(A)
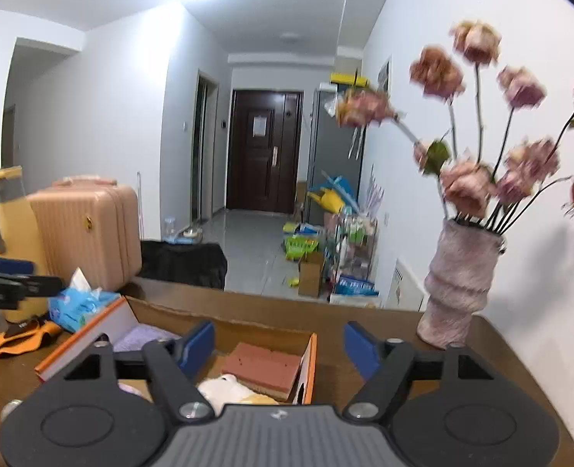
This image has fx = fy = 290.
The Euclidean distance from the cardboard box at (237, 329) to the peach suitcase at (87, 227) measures 0.372 metres.
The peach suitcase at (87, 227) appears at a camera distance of 0.477 metres.
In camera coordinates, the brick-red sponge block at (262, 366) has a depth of 0.371 metres.
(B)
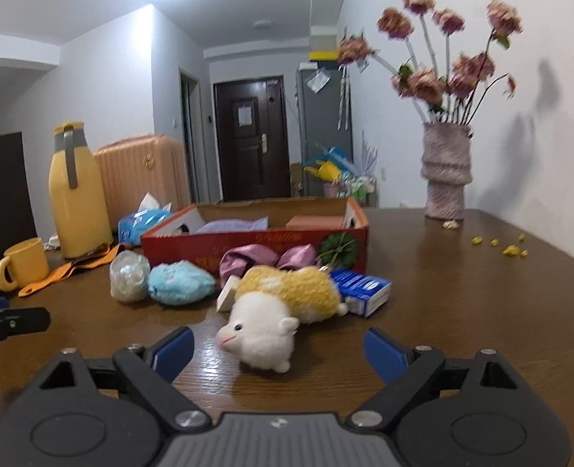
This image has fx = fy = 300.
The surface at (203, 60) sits 4.191 metres from the camera.
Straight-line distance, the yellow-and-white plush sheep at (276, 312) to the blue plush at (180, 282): 0.153 metres.
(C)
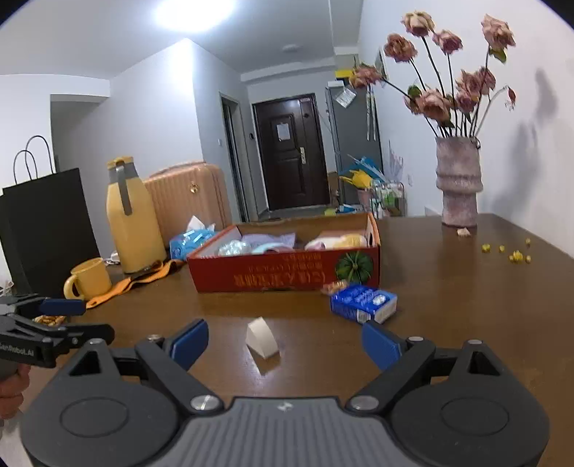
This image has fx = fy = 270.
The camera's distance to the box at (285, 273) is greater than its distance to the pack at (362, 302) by 0.107 metres.
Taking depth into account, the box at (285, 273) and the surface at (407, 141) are 1.828 metres apart.
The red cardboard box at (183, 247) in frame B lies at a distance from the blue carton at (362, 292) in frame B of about 0.254 metres.
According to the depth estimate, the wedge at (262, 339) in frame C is 0.267 metres from the camera.
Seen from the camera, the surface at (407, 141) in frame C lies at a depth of 1.819 metres.
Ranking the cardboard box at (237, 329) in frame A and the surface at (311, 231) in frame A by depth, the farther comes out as the surface at (311, 231) in frame A.
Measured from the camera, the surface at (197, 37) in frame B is 3.570 metres away.
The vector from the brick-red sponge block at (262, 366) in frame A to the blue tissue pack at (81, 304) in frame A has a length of 0.342 metres.
